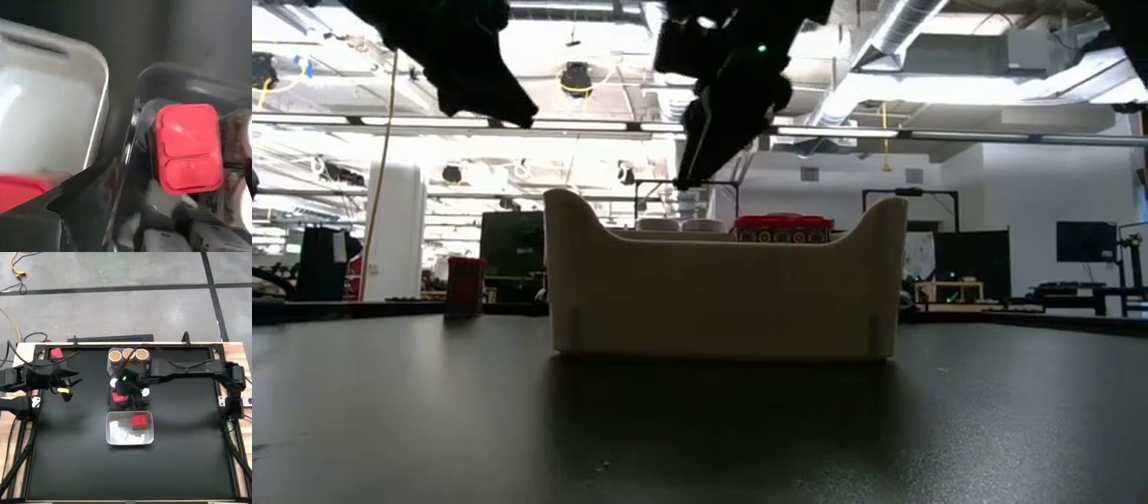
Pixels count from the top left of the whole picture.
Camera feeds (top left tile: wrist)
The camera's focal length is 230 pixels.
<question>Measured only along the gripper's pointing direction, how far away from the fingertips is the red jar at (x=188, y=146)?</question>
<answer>about 2.1 in</answer>
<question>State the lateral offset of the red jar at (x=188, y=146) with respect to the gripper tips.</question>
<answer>right: 0.3 in</answer>
